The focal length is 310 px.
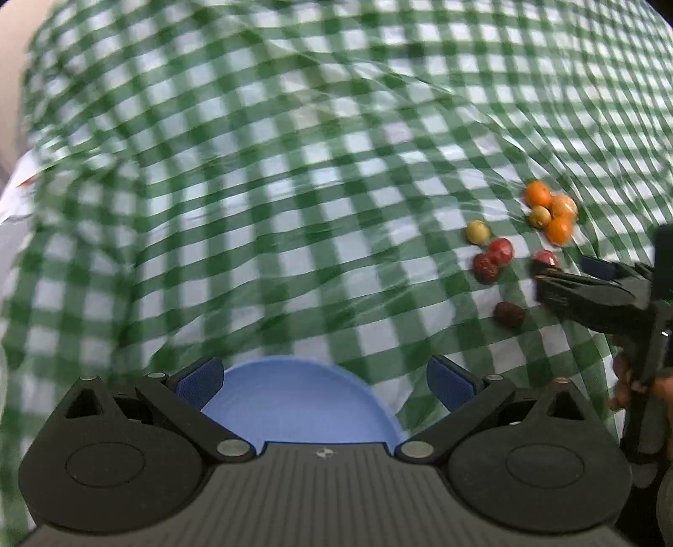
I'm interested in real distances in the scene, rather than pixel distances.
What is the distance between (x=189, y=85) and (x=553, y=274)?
49.4 cm

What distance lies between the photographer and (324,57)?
1.206ft

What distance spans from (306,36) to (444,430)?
489mm

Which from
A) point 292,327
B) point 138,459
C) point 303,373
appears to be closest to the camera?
point 138,459

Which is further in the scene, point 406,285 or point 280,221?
point 280,221

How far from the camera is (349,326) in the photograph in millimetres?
288

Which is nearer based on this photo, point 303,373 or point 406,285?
point 303,373

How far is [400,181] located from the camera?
1.233 feet

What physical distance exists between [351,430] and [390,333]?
0.311 ft

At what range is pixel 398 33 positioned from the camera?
36.4 centimetres

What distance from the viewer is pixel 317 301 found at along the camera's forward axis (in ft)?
0.99

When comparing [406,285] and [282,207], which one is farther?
[282,207]

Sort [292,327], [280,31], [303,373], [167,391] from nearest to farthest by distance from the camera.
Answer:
[167,391], [303,373], [292,327], [280,31]

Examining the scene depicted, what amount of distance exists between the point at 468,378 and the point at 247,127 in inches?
16.93

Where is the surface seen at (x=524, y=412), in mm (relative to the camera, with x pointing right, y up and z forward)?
(61, -40, 76)

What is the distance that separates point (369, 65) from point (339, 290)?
0.35 metres

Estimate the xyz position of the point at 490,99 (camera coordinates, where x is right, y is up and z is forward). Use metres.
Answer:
(0.281, 0.311, 0.416)

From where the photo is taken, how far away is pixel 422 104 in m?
0.41

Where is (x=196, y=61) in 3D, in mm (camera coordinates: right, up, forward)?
(-187, 314, 337)

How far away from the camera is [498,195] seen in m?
0.35

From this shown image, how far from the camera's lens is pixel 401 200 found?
0.36 m

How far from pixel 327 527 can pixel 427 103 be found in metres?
0.50

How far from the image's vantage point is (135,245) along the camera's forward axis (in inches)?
14.74
